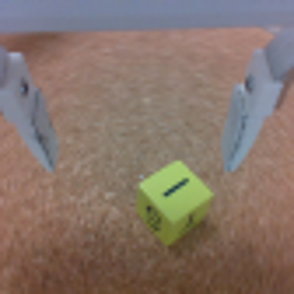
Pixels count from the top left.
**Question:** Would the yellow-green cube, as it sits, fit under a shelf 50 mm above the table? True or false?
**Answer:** true

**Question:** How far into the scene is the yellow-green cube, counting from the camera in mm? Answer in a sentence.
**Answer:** The distance from the camera to the yellow-green cube is 222 mm.

